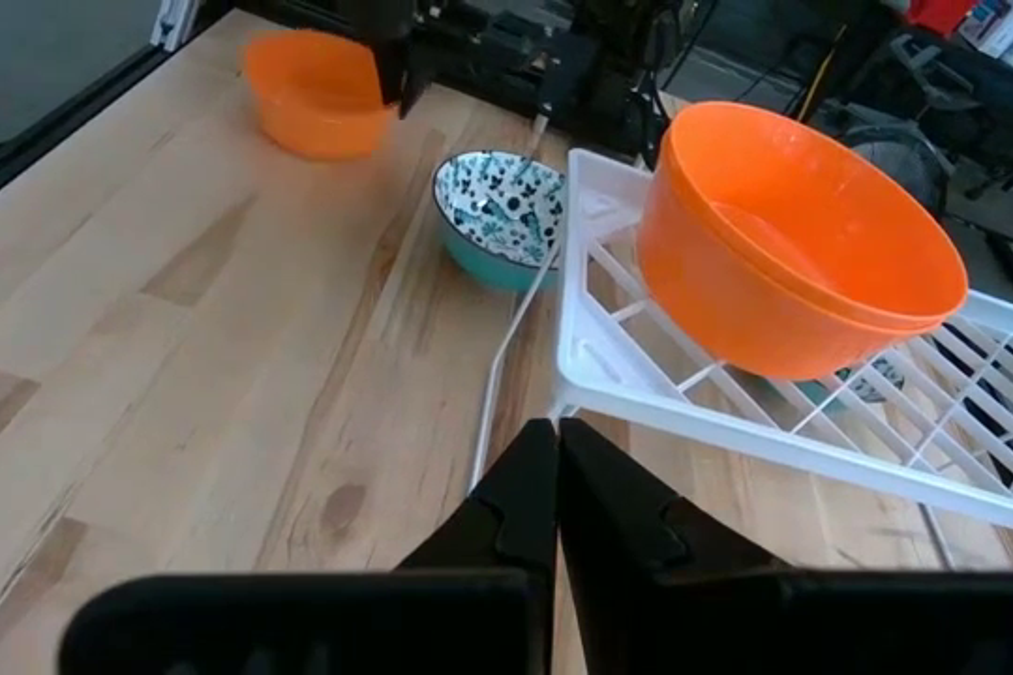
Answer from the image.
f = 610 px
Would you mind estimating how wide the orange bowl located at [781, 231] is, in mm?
It's about 100 mm across.
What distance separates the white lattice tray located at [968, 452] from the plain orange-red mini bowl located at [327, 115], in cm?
My estimate is 42.2 cm.
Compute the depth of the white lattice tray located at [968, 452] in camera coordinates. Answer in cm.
I'd say 23.7 cm.
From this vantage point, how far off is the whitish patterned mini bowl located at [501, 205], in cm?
Approximately 46.0 cm.
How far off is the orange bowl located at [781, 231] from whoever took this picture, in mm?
Roughly 273 mm from the viewpoint.
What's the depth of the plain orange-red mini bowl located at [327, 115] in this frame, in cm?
Roughly 43.4 cm.
